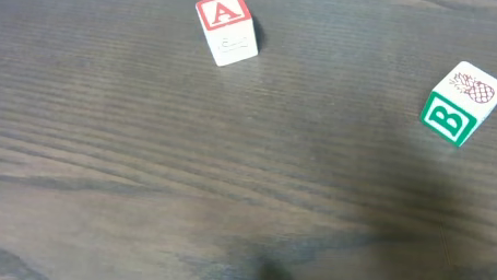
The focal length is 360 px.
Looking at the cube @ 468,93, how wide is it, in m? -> 0.031
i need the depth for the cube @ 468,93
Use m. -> 0.192
